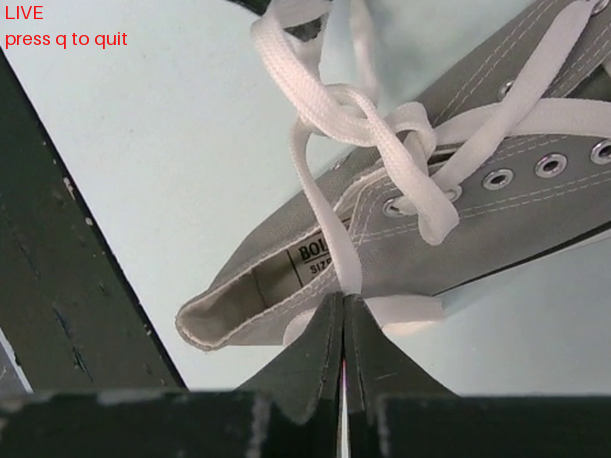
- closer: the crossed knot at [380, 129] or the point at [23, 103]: the crossed knot at [380, 129]
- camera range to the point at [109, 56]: 30cm
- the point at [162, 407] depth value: 4cm
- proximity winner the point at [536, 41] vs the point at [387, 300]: the point at [536, 41]
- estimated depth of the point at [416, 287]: 19cm
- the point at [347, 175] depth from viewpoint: 17cm
